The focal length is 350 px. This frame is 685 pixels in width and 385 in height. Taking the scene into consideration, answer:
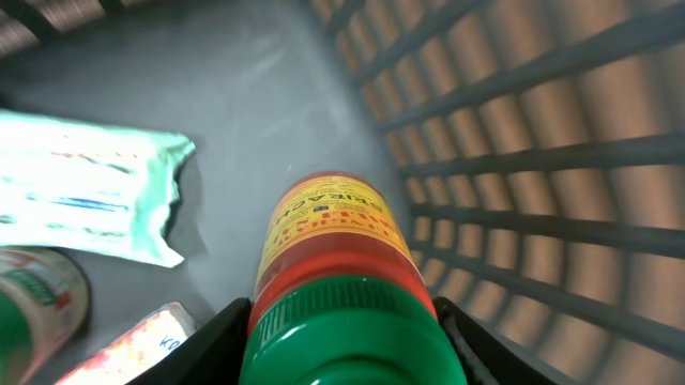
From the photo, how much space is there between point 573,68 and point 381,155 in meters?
0.14

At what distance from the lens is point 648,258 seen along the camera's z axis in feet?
0.40

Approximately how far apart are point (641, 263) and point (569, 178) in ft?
0.12

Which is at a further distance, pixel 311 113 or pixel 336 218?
pixel 311 113

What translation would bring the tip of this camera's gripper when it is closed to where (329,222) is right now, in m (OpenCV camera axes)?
(-0.003, -0.026, -0.001)

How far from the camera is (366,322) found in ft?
0.20

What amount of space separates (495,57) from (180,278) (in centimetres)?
21.6

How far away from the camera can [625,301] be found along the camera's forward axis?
0.13 m

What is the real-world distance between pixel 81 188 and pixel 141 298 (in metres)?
0.08

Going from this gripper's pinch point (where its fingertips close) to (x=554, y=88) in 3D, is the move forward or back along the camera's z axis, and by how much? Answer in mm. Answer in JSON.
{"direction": "forward", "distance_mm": 25}

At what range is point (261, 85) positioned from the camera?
22.9cm

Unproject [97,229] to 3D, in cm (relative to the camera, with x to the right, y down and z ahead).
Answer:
(-12.9, 1.9, 18.1)

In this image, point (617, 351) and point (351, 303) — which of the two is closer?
point (351, 303)

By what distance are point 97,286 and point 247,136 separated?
0.427 ft

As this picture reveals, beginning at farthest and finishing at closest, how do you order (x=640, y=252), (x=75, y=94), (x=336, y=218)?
1. (x=75, y=94)
2. (x=640, y=252)
3. (x=336, y=218)

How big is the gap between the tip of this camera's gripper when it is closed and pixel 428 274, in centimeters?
14.3

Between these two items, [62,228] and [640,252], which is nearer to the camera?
[640,252]

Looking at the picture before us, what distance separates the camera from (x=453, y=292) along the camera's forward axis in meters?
0.20

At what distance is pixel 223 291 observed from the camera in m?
0.23

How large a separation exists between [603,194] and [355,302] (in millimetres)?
112

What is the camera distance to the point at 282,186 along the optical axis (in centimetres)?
23.8

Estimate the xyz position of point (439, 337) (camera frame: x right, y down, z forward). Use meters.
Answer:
(0.018, 0.028, 0.067)

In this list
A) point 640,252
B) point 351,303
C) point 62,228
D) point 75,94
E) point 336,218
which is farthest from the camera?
point 75,94

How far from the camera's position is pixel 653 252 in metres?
0.12

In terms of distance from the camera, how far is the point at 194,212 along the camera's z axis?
223 mm

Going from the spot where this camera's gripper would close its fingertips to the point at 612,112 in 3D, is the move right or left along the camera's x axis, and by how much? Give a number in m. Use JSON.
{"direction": "right", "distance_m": 0.086}

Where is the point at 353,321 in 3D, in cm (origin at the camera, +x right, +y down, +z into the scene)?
(0.2, 2.3, 6.2)
